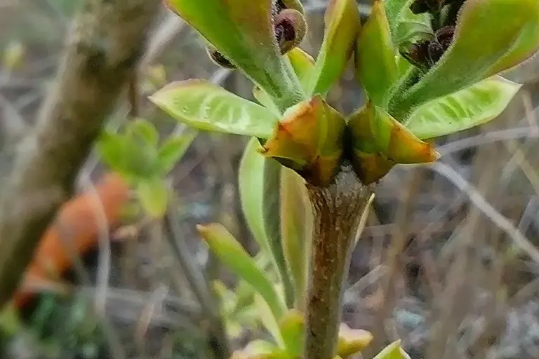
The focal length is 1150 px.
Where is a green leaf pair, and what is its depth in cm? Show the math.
Position in the image: (292, 347)
Opposite edges: (231, 358), (371, 333)
Span in the image = √((371 - 231)² + (358 - 333)²) = 142 px
Physical span ≈ 2.0 cm
Distance from the camera = focal length × physical span / span in the image = 1150 × 2.0 / 142 = 16.2 cm
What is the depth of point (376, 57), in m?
0.131
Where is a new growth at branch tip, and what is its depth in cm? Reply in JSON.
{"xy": [262, 18], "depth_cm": 12.5}
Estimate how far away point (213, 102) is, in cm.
14.0
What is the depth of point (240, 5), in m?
0.122
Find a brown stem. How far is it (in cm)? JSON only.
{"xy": [329, 268], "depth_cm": 14.4}
